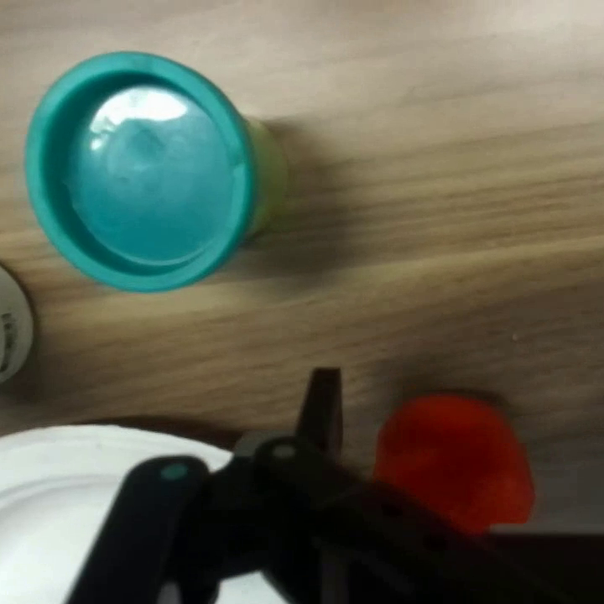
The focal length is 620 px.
how wide would u say the teal-lidded green plastic cup is
A rough figure will do.
About 0.05 m.
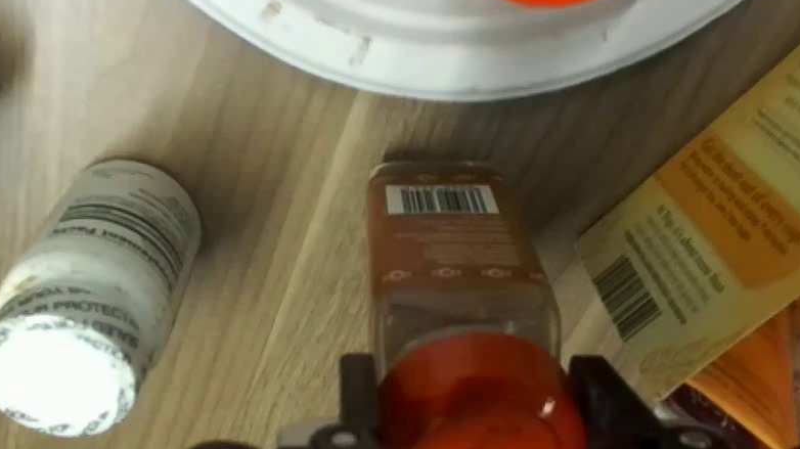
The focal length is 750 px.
how wide would u say the white bottle near (92, 287) is
A rough figure will do.
About 0.04 m.
